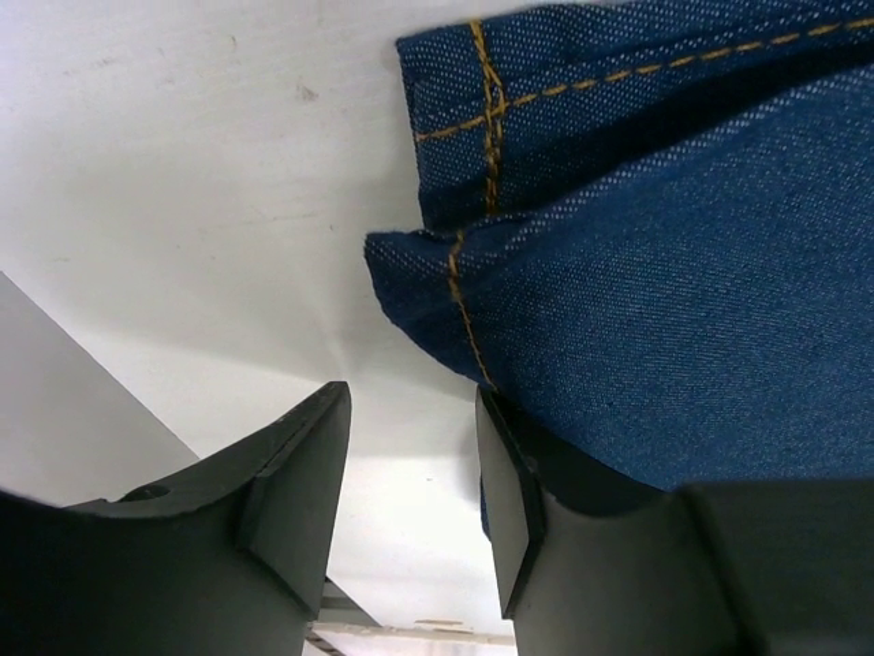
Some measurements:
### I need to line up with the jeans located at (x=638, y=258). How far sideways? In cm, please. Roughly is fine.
Right by 5cm

